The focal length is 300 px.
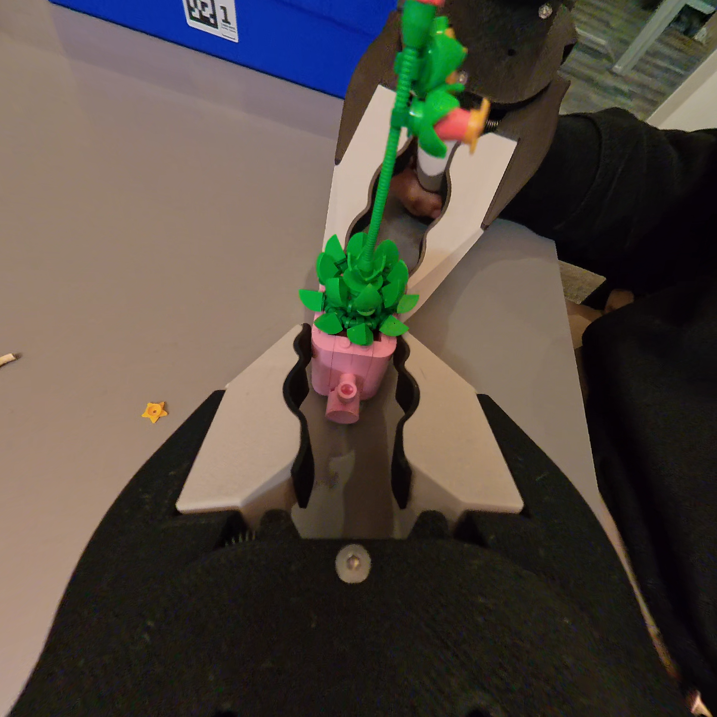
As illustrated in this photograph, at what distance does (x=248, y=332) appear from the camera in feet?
0.565

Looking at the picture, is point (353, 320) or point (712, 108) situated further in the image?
point (712, 108)

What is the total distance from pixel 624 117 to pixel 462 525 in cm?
32.2

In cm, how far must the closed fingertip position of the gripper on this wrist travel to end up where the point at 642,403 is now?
18.9

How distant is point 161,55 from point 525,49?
0.292 metres

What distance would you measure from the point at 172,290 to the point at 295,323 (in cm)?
7.1

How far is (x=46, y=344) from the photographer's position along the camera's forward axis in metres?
0.145

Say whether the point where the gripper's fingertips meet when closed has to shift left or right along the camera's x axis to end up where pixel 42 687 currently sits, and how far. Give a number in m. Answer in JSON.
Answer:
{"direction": "left", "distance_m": 0.043}

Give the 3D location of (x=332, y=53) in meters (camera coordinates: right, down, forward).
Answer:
(-0.022, -0.259, 0.256)

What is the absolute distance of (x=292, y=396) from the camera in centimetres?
9.5

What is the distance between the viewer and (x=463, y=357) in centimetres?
20.0

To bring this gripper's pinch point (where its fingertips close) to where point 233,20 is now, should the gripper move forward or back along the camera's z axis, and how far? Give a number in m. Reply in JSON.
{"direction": "forward", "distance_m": 0.091}

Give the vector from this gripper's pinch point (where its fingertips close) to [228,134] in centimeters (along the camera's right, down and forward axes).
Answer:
(-10.1, -16.0, 8.1)

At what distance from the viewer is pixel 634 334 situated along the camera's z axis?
0.212 metres

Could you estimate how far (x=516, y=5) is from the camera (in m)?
0.130

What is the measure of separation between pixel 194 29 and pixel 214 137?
0.112 meters

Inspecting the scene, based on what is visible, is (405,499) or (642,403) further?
(642,403)

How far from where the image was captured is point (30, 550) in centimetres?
11.5

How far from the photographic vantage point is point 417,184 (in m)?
0.189

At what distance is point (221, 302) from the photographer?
0.175 metres

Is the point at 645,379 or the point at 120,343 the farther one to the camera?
the point at 645,379

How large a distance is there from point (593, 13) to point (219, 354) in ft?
17.447

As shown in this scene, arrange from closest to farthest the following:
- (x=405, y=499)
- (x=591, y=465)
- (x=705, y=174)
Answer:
(x=405, y=499)
(x=591, y=465)
(x=705, y=174)

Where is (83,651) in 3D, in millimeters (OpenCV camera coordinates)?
(-40, 43, 44)

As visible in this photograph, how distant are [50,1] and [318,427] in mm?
407

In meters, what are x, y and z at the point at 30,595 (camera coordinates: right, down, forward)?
(-0.120, 0.087, 0.110)

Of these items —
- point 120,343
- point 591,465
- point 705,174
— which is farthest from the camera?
point 705,174
